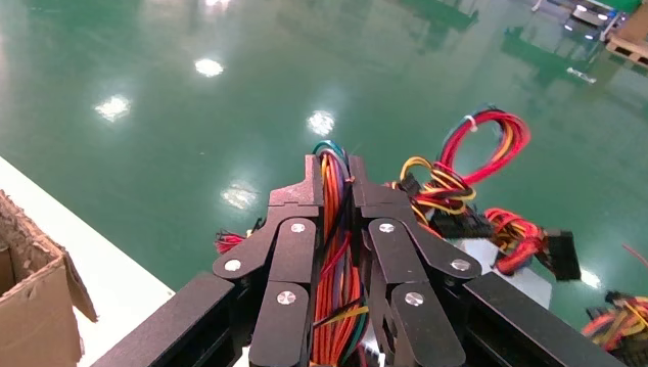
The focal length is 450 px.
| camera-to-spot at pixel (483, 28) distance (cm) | 414 |
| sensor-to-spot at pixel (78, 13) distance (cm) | 243 |
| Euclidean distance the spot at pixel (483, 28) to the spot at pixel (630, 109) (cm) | 139 |
